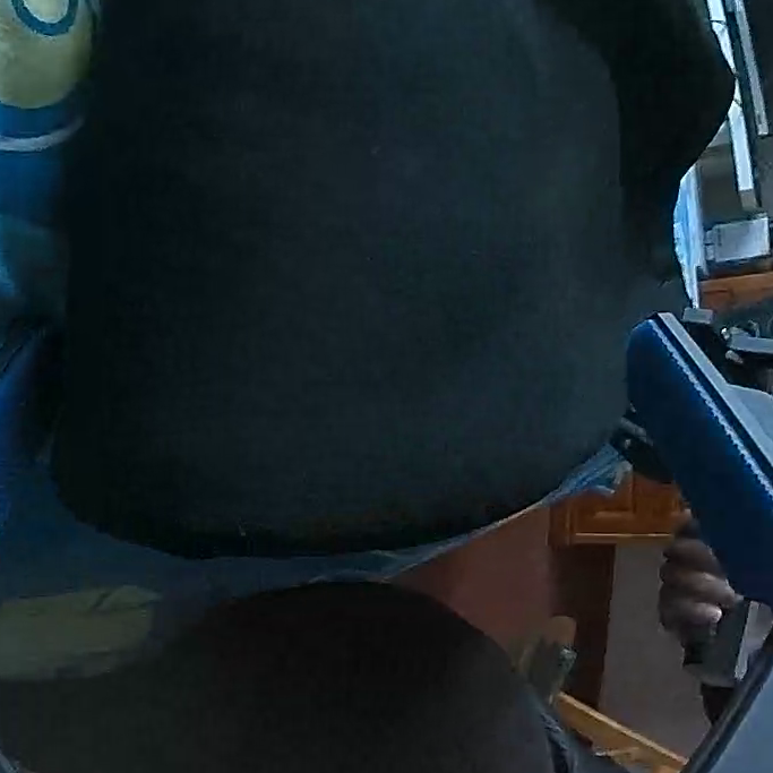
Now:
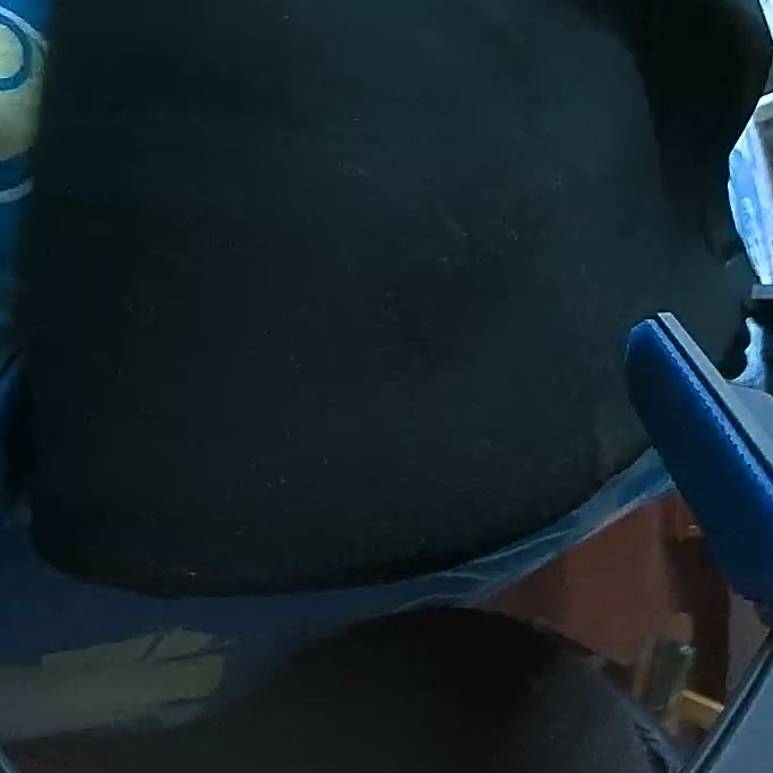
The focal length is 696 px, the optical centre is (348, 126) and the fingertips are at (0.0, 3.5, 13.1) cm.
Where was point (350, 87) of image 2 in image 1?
[375, 71]
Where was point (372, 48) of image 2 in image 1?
[398, 38]
